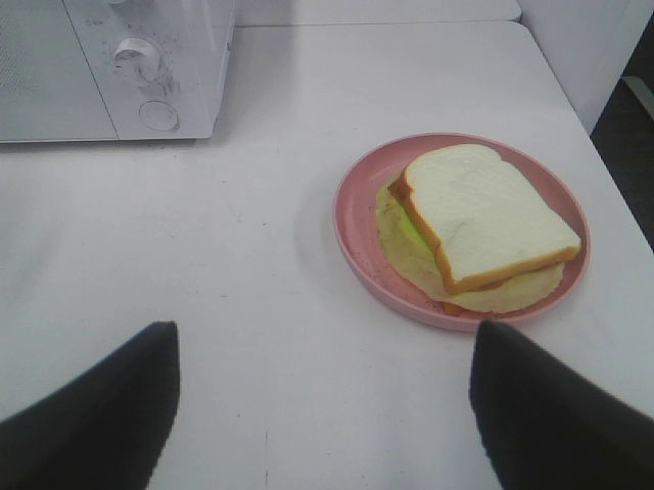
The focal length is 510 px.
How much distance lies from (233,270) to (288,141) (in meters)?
0.17

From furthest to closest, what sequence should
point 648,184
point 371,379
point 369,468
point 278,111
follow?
1. point 648,184
2. point 278,111
3. point 371,379
4. point 369,468

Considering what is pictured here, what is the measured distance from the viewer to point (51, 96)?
47.3 centimetres

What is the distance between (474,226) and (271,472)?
0.23m

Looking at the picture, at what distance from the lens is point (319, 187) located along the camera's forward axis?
497 mm

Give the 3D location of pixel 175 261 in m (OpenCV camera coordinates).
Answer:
(-0.130, 0.031, 0.440)

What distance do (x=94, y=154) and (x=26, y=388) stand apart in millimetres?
248

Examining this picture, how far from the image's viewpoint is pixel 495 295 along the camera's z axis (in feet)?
1.28

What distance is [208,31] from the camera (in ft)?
1.63

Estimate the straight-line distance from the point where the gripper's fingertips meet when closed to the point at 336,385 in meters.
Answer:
0.26

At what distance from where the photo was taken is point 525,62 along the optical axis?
63.4 centimetres

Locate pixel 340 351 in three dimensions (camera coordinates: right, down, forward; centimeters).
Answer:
(1.1, 9.5, 38.6)

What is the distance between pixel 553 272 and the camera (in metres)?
0.40

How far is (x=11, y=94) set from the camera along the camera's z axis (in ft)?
1.55

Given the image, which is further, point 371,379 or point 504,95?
point 504,95

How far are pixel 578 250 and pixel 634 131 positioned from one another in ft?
5.26

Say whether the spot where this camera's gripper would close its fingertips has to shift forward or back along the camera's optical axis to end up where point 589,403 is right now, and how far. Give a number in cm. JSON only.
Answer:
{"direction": "back", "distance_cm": 3.8}

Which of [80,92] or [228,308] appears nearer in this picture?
[228,308]

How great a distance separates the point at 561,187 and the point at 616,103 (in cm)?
163.9

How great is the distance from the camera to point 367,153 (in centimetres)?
48.1

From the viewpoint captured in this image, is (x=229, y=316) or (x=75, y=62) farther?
(x=75, y=62)

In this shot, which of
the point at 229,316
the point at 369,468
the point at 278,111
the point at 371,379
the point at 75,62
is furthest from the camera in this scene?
the point at 278,111

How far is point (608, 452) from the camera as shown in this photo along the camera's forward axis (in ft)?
0.23

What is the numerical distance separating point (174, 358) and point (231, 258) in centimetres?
33.1

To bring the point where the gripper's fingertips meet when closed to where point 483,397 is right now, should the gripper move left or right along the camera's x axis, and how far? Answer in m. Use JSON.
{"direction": "right", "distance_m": 0.035}

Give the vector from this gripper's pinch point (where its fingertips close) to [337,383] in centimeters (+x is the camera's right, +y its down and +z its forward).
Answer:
(0.8, 8.3, 25.0)

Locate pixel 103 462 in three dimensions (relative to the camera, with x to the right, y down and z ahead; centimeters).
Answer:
(-3.5, 3.7, 8.1)
